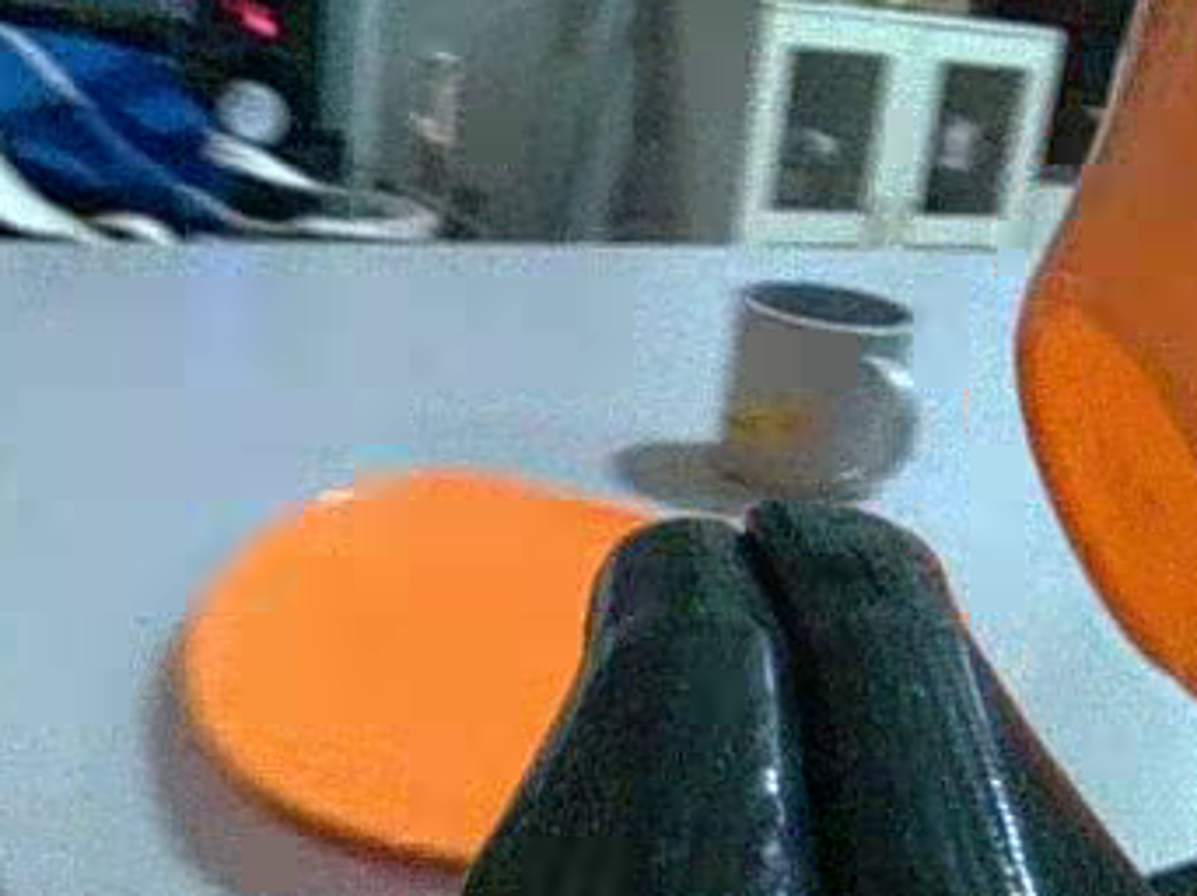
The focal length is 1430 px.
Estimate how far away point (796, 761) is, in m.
0.07
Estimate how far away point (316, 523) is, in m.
0.50
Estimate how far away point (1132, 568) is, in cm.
25.0
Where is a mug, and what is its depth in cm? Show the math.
Position in the image: (824, 411)
Edges: (733, 383), (915, 396)
Size in pixels = √((915 − 733)² + (396 − 383)²) = 182 px
Real size ≈ 7.8 cm
Distance = focal length × real size ÷ size in pixels = 1430 × 7.8 ÷ 182 = 61.3 cm
